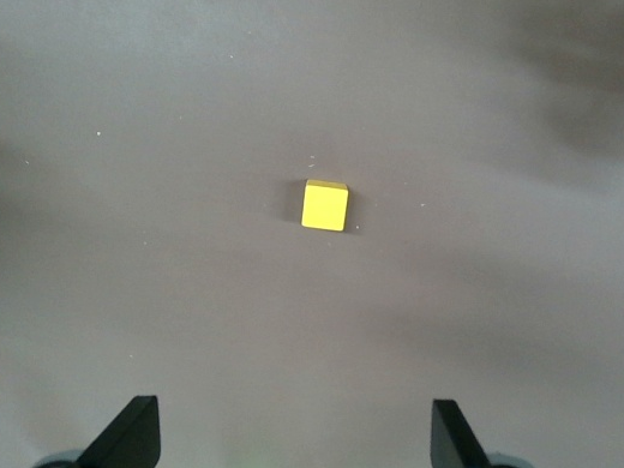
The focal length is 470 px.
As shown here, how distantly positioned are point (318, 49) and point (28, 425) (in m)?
0.680

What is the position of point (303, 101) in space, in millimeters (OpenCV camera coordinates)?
(-10, -159, 559)

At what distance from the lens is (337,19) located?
1.750 feet

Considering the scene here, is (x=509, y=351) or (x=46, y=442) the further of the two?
(x=46, y=442)

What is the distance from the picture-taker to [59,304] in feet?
2.121

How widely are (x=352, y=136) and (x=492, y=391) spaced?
40.7 centimetres

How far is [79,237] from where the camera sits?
0.619 meters

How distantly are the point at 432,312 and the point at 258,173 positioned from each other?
0.962 ft

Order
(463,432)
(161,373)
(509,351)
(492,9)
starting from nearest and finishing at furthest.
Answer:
(463,432), (492,9), (509,351), (161,373)

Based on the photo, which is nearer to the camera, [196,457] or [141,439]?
[141,439]

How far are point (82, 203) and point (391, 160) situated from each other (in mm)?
399

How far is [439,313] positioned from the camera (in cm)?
61.6

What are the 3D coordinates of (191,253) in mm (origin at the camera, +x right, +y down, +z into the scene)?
(-158, 26, 616)

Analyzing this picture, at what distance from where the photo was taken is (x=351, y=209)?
1.930ft

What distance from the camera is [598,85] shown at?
0.532 metres

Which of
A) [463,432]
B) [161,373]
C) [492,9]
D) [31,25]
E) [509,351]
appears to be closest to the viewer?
[463,432]

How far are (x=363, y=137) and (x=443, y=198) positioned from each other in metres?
0.127

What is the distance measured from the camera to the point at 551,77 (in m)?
0.534

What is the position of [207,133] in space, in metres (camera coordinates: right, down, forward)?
(-0.128, -0.123, 0.575)

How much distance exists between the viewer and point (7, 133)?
590 mm

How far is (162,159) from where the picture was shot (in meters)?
0.587

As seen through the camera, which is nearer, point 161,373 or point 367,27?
point 367,27

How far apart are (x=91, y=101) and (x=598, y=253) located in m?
0.664
